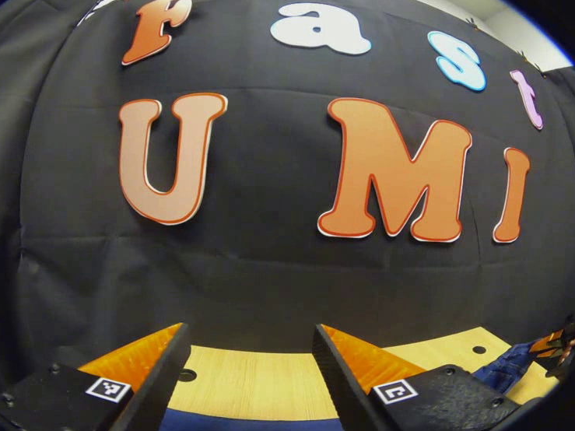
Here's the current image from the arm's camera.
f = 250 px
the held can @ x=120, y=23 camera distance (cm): held can not visible
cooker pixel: no cooker in view
depth at the table @ x=254, y=388 (cm): 44.6
the surface at x=391, y=123 distance from the surface at x=372, y=98 (cm): 6.6
the surface at x=317, y=240 z-depth (cm): 49.5
